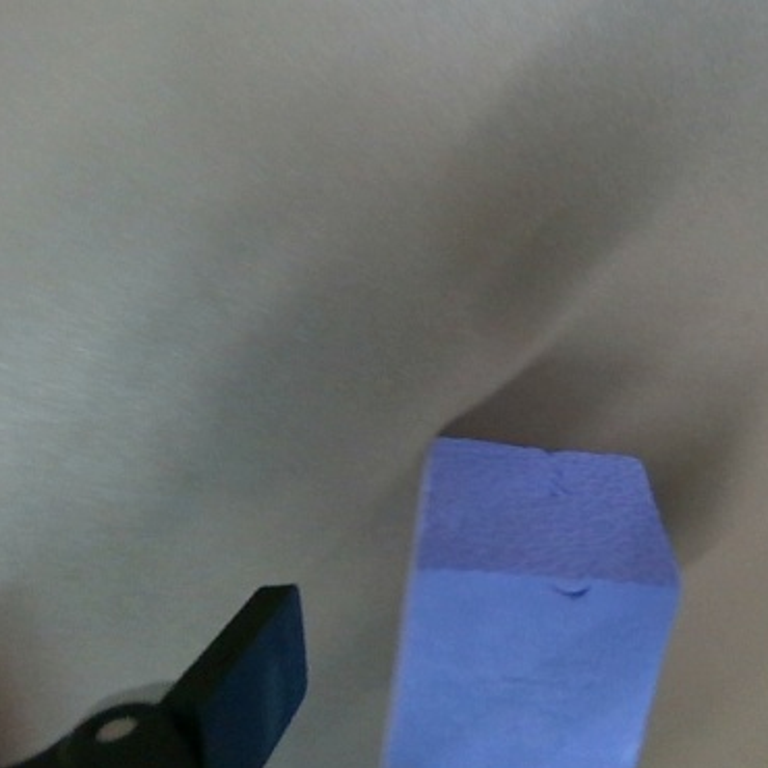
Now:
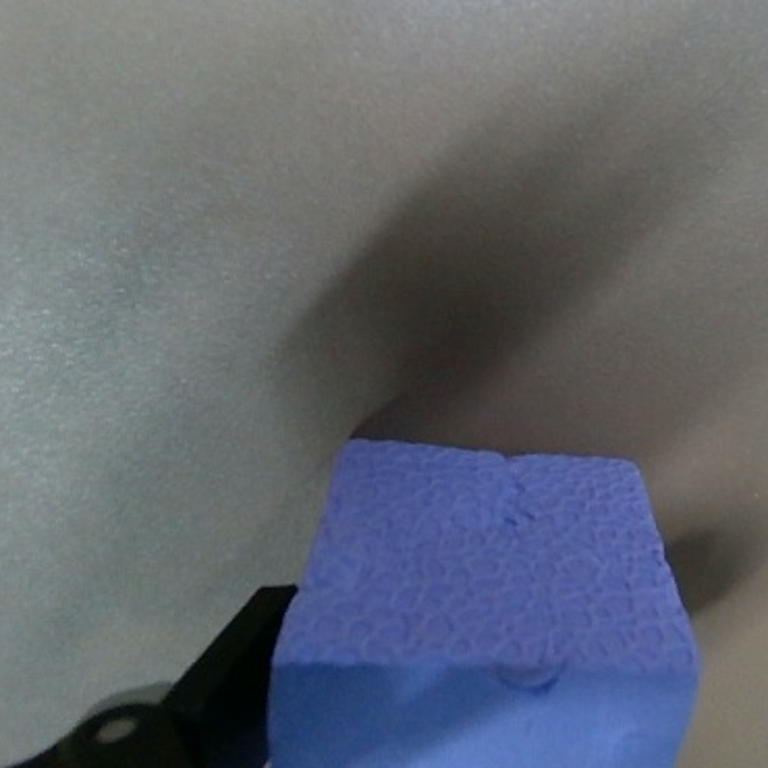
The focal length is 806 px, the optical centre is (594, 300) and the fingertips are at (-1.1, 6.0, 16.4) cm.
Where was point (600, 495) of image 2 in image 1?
[614, 479]
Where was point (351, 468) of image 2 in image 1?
[443, 455]
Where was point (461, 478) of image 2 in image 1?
[518, 465]
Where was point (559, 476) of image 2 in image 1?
[585, 466]
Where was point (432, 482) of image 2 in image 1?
[498, 467]
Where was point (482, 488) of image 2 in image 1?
[533, 472]
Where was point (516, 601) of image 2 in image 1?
[562, 541]
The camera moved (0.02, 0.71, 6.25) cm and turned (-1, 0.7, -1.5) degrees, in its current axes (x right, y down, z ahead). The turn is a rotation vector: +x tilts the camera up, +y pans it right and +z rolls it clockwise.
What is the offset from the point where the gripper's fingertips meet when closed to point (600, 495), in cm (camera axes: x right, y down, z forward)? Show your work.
Match in image 1: (614, 479)
Lens distortion: small
Without the rotation = (614, 479) rotated by (1, -0.7, 1.5) degrees = (600, 465)
Shift in y = 465 − 495 = -30 px
Pixels from centre = 465 − 300 = 165 px
Depth = (focal length × move down − pixels from centre × move ahead) ÷ shift = (806 × 0.71 − 165 × 6.25) ÷ (-30) = (572.26 − 1031.25) ÷ (-30) = -458.99 ÷ (-30) = 15.3 cm
Right of the camera = (x − centre x) × depth ÷ focal length = (600 − 594) × 15.3 ÷ 806 = 0.1 cm
Down from the camera = (y − centre y) × depth ÷ focal length = (495 − 300) × 15.3 ÷ 806 = 3.7 cm
From the fingertips = (right, down, depth) − fingertips = (0.1, 3.7, 15.3) − (-1.1, 6.0, 16.4) = (1.2, -2.3, -1.1) cm
Between the fingers? no
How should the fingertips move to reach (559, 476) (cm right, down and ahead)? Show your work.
Match in image 1: (585, 466)
Lens distortion: small
Without the rotation = (585, 466) rotated by (1, -0.7, 1.5) degrees = (571, 451)
Shift in y = 451 − 476 = -25 px
Pixels from centre = 451 − 300 = 151 px
Depth = (focal length × move down − pixels from centre × move ahead) ÷ shift = (806 × 0.71 − 151 × 6.25) ÷ (-25) = (572.26 − 943.75) ÷ (-25) = -371.49 ÷ (-25) = 14.9 cm
Right of the camera = (x − centre x) × depth ÷ focal length = (559 − 594) × 14.9 ÷ 806 = -0.6 cm
Down from the camera = (y − centre y) × depth ÷ focal length = (476 − 300) × 14.9 ÷ 806 = 3.3 cm
From the fingertips = (right, down, depth) − fingertips = (-0.6, 3.3, 14.9) − (-1.1, 6.0, 16.4) = (0.5, -2.7, -1.5) cm
Between the fingers? no
